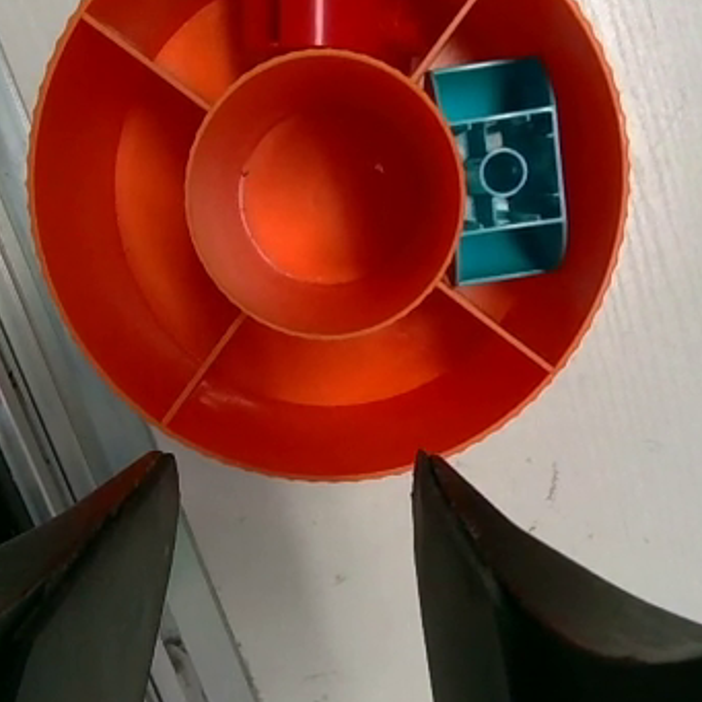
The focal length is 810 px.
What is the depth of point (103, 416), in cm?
31.2
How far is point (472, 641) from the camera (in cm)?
9.0
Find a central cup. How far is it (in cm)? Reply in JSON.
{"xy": [324, 173], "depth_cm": 26.2}
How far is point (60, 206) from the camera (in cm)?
21.2
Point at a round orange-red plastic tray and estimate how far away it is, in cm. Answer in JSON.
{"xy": [248, 208], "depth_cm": 26.6}
